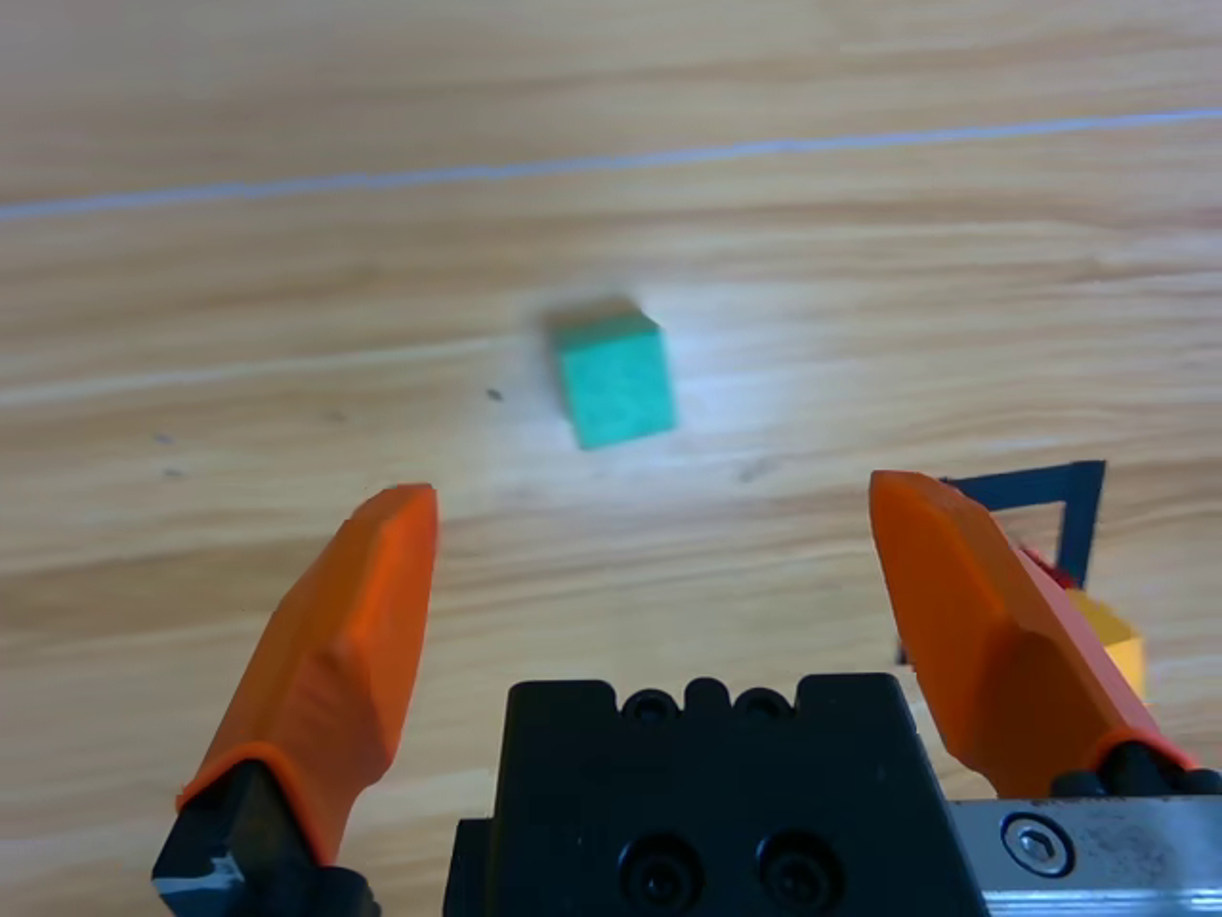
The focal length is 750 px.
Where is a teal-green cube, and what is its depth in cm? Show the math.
Pixel: (608, 358)
Edges: (564, 390), (665, 368)
Apparent span = √((665 − 564)² + (390 − 368)²) = 103 px
Real span ≈ 3.9 cm
Depth = focal length × real span ÷ apparent span = 750 × 3.9 ÷ 103 = 28.4 cm
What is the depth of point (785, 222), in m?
0.311
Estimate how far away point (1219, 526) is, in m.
0.391
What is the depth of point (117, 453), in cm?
30.8
